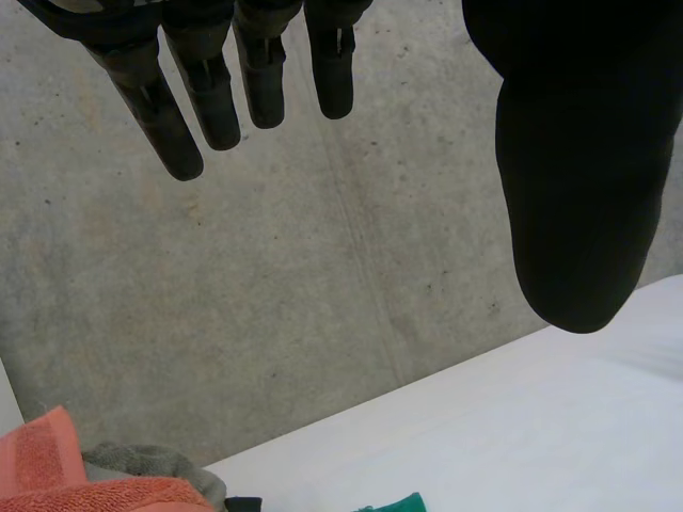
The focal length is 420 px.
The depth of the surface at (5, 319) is 24.1 in.
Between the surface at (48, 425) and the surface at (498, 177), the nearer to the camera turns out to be the surface at (48, 425).
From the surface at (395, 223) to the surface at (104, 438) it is 22.9 in.
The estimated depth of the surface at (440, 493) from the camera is 16.9 in.
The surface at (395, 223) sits 29.2 in from the camera.
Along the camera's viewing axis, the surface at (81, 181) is 24.9 in out.
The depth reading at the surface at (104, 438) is 25.2 in.
